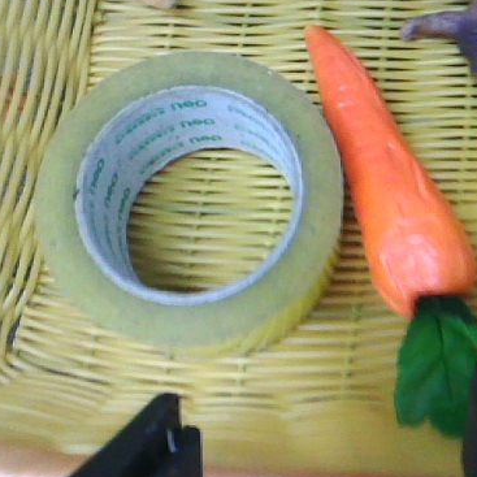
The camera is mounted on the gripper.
**The orange carrot at 419,250 is to the right of the end effector, true?**
Yes.

**please estimate depth for the orange carrot at 419,250
Round it.**
Somewhere near 24 cm.

